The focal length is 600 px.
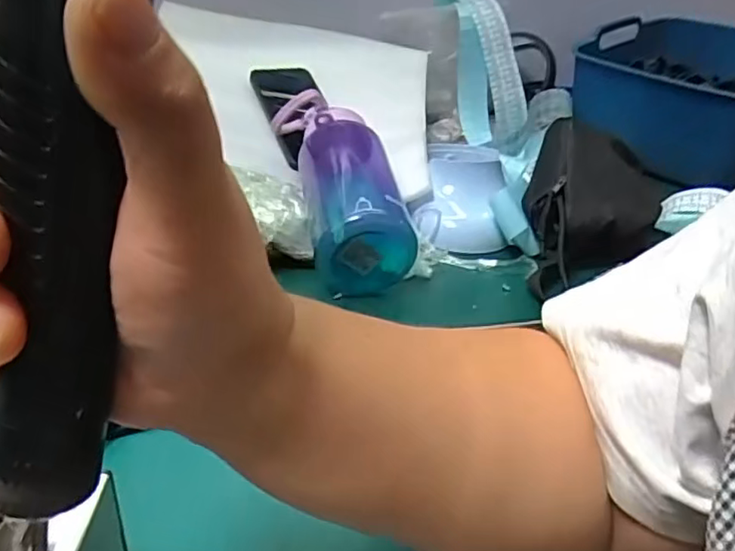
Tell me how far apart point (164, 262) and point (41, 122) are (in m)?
0.041

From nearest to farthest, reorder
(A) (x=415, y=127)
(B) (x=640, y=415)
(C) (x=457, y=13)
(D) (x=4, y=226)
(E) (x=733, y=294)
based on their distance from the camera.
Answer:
(D) (x=4, y=226) → (E) (x=733, y=294) → (B) (x=640, y=415) → (A) (x=415, y=127) → (C) (x=457, y=13)

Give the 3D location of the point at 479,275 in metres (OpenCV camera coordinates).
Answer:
(0.107, 0.000, 0.583)

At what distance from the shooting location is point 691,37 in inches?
37.90

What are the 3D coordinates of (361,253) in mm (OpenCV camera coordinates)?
(-5, -18, 506)

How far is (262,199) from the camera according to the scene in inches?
22.28

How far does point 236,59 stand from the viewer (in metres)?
0.775

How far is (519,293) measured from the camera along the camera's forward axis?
56.9 centimetres

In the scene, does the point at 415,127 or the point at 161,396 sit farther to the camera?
the point at 415,127

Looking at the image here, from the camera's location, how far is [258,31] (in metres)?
0.765

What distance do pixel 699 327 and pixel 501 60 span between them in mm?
687

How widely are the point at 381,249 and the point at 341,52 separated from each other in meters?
0.396

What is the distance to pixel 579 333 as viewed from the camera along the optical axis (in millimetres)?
269

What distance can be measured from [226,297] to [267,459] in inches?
2.64

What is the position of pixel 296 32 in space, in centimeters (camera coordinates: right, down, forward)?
(-9.3, -31.6, 78.1)

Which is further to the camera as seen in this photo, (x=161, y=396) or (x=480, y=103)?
(x=480, y=103)

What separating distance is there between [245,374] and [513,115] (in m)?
0.762

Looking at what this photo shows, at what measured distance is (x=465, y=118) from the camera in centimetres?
84.5

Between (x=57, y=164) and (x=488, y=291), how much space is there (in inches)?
18.63

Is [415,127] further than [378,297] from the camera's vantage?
Yes

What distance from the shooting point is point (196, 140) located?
131 millimetres

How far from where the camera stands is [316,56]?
77.5cm

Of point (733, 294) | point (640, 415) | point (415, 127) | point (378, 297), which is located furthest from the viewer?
point (415, 127)
